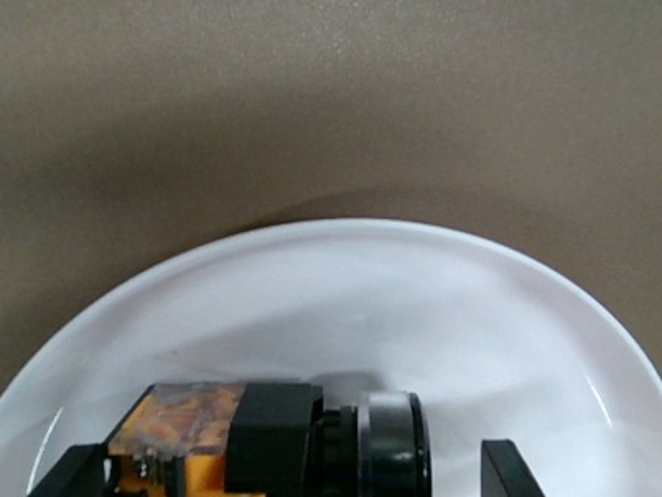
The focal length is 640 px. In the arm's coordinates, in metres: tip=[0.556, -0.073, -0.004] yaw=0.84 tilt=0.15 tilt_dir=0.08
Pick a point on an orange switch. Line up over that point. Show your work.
Orange switch: at (267, 474)
Going straight down, the gripper lands at: (292, 453)
Gap right in the picture ≈ -0.006 m
Gap up in the picture ≈ 0.016 m (measured parallel to the ground, though from here the point appears below the landing spot)
Picture right, in the arm's axes = (cos(yaw), sin(yaw)) = (cos(0.84), sin(0.84)) = (0.667, 0.745)
Picture up, in the arm's axes = (-sin(yaw), cos(yaw)) = (-0.745, 0.667)
Move = gap right · picture right + gap up · picture up = -0.006 · (0.667, 0.745) + 0.016 · (-0.745, 0.667) = (-0.016, 0.006) m
Target = tip + move = (0.556, -0.073) + (-0.016, 0.006) = (0.540, -0.067) m
Length of the move = √((-0.016)² + 0.006²) = 0.017 m
Lined up already (within 0.02 m)? 0.017 < 0.02, so yes
